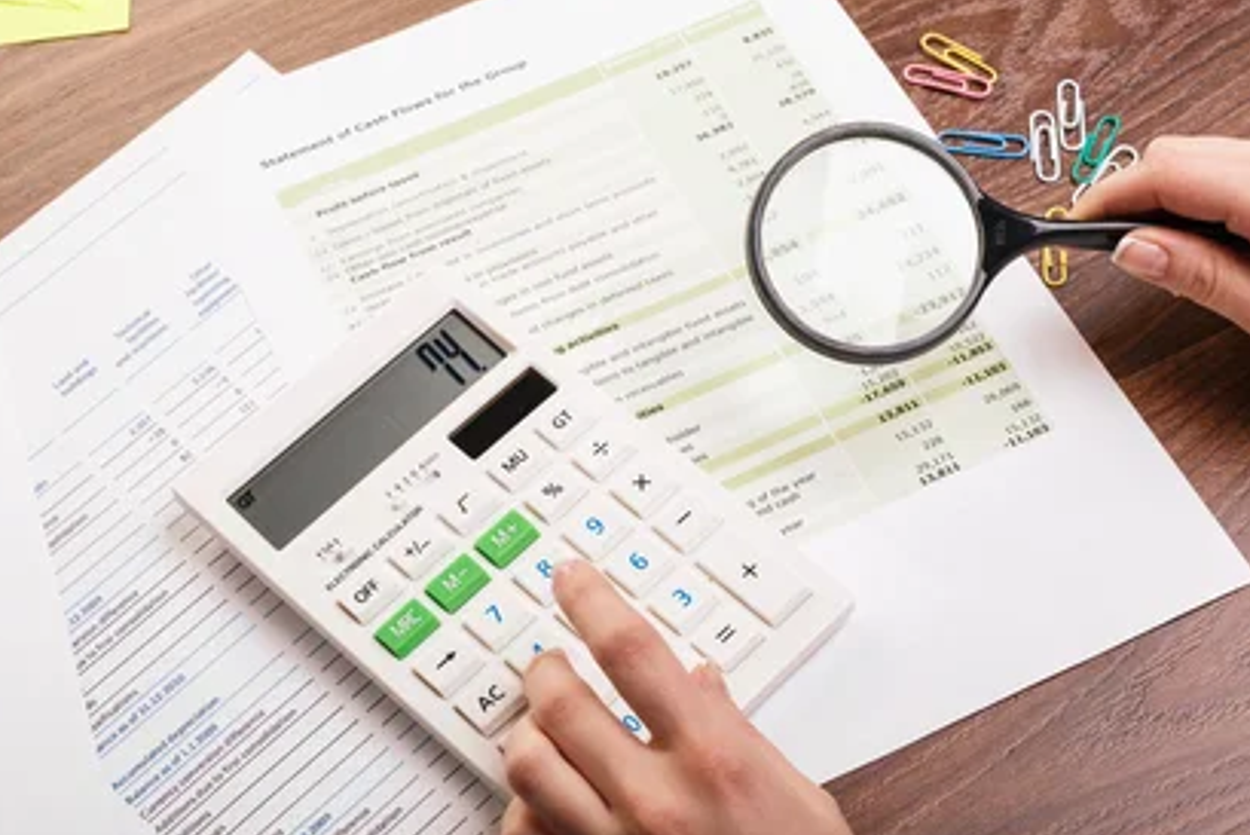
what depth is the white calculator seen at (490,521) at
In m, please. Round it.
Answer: 0.60
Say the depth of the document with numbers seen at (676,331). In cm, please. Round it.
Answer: 64
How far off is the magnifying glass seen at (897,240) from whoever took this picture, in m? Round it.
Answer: 0.65
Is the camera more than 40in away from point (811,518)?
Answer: no
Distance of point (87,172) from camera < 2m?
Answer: yes
